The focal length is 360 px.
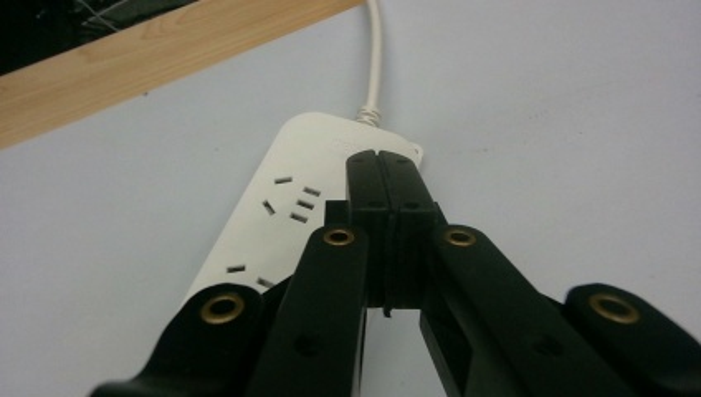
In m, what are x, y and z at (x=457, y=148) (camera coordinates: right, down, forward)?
(0.058, -0.028, 0.196)

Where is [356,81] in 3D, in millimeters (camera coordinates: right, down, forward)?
(3, -73, 223)

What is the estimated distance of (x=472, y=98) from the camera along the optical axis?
209 mm

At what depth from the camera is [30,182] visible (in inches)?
8.52

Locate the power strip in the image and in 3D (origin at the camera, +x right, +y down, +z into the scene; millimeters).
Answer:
(281, 224), at (-29, 11, 154)

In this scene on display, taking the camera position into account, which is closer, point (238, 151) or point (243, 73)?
point (238, 151)

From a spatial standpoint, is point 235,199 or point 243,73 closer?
point 235,199

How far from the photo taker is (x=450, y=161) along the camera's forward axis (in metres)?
0.193

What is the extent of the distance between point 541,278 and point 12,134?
13.99 inches

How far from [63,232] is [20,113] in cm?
13.7

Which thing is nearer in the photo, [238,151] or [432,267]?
[432,267]

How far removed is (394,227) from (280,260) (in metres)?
0.079

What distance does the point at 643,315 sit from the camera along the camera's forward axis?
0.058m

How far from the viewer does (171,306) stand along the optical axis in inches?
6.92

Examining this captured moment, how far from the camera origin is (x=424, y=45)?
23.0cm

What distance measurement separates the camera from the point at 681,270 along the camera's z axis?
158mm

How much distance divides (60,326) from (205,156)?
11.2cm

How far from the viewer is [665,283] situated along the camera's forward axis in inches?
6.18
